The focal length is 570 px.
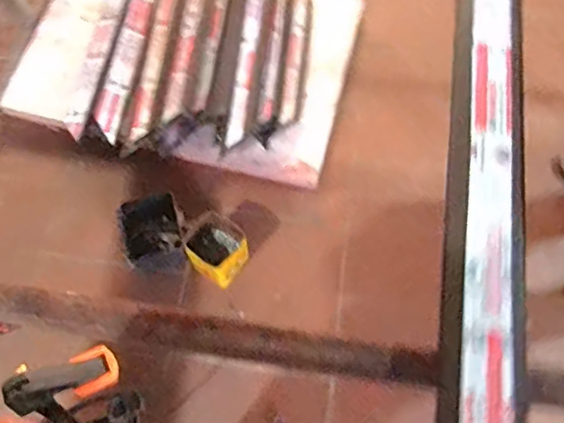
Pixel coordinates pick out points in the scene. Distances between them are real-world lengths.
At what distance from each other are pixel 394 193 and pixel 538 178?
41.5 cm

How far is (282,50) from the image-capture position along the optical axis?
1.590 m

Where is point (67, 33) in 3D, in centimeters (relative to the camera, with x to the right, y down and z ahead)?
(-65.9, -54.8, 170.0)

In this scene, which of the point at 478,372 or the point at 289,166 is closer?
the point at 478,372

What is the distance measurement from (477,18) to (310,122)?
0.869 metres

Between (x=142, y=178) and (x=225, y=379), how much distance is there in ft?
1.946

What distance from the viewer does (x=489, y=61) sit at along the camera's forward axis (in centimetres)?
67.8

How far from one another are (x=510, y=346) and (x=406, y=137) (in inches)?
46.22

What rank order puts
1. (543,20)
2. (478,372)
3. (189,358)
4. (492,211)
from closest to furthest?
(478,372) < (492,211) < (189,358) < (543,20)

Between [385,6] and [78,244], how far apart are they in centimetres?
123.8

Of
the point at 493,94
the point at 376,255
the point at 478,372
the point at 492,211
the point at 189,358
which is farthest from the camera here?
the point at 376,255

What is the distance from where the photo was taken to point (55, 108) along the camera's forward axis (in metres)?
1.555

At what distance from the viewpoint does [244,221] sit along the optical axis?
5.112ft

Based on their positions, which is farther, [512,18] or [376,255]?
[376,255]

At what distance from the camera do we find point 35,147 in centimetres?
158.7

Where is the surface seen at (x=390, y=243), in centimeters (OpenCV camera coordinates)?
(28.6, 8.2, 152.0)

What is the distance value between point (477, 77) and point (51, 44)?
1.415 m

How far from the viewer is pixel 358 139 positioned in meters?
1.726

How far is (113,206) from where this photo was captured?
5.179ft

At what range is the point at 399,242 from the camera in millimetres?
1511

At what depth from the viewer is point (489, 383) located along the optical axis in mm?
533

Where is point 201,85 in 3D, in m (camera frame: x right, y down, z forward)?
(-0.219, -0.345, 1.528)
